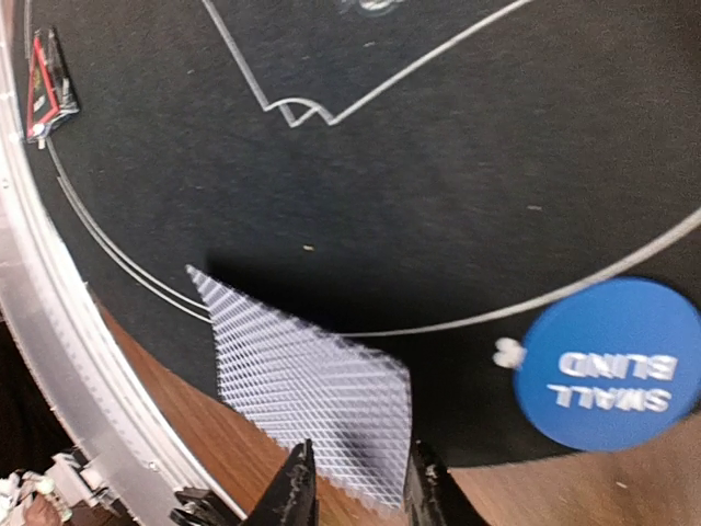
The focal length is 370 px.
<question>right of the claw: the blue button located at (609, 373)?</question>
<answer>yes</answer>
